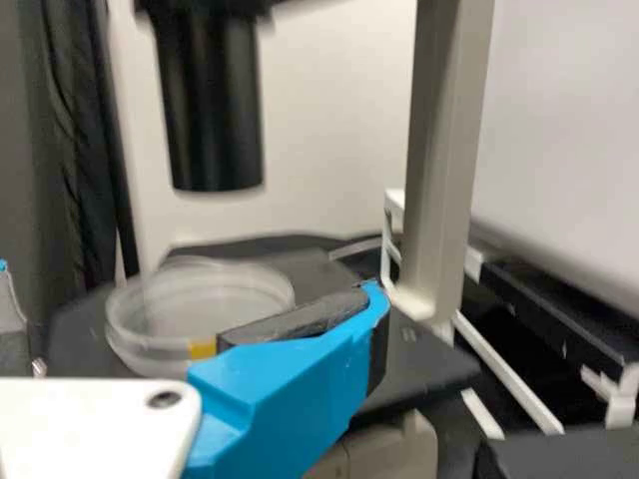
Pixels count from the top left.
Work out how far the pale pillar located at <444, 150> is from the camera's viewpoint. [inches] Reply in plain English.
The camera is separated from the pale pillar located at <444, 150> by 9.7 inches.
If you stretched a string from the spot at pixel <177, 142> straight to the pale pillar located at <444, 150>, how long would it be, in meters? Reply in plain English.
A straight line from the spot at pixel <177, 142> to the pale pillar located at <444, 150> would be 0.140 meters long.
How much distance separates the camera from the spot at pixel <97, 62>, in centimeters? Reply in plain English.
The spot at pixel <97, 62> lies at roughly 89.0 centimeters from the camera.
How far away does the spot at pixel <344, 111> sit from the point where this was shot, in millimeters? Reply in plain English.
In this image, the depth of the spot at pixel <344, 111> is roughly 1031 millimeters.
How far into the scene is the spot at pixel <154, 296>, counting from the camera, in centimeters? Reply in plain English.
From where the picture was taken, the spot at pixel <154, 296> is about 23.2 centimeters away.
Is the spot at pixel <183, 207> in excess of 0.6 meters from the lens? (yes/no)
yes
